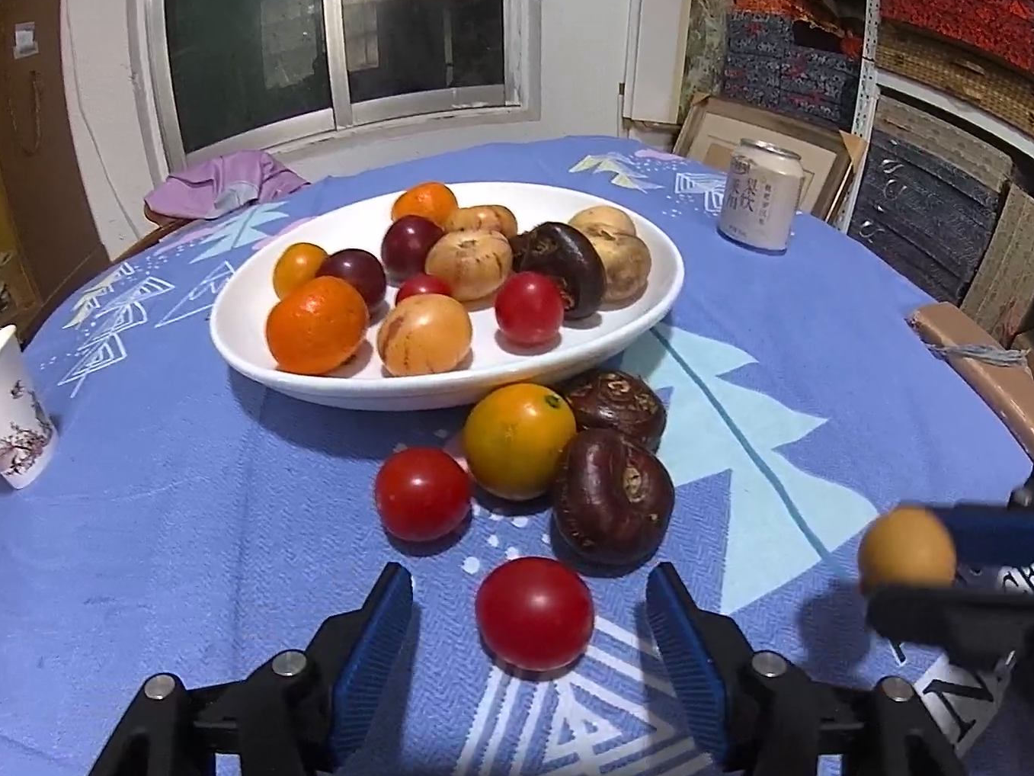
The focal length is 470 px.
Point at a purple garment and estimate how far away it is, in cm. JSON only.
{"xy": [219, 185], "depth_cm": 74.9}
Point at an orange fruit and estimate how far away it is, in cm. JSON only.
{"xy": [316, 326], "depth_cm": 17.1}
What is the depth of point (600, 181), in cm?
43.0
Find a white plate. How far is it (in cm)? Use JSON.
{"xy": [359, 385], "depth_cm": 14.5}
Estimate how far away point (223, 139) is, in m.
0.940
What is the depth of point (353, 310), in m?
0.181
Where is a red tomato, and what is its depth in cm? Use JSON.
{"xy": [533, 605], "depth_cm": 11.0}
